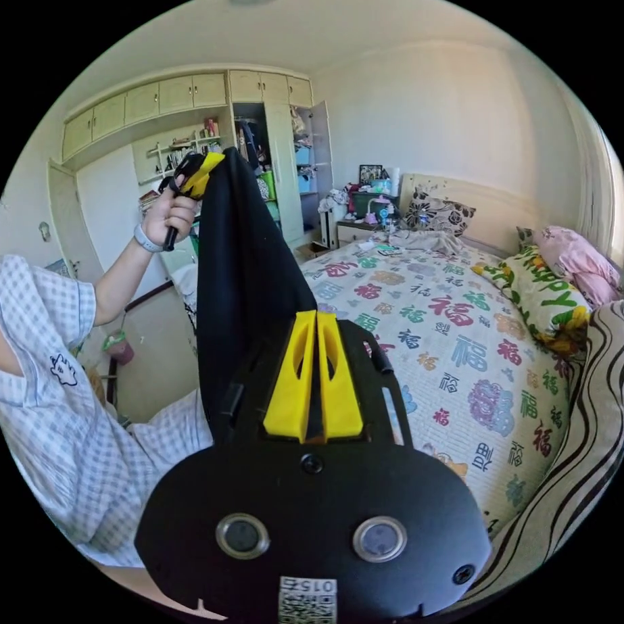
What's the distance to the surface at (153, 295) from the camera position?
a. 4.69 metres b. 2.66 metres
b.
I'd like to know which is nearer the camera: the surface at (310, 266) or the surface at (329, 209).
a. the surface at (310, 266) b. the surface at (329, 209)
a.
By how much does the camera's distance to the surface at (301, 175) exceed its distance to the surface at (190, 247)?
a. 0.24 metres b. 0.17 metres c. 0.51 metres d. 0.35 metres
c.
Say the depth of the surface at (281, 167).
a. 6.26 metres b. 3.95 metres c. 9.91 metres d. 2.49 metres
d.
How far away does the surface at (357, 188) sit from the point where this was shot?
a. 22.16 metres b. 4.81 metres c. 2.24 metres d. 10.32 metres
c.
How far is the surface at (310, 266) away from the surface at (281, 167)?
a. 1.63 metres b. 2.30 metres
b.
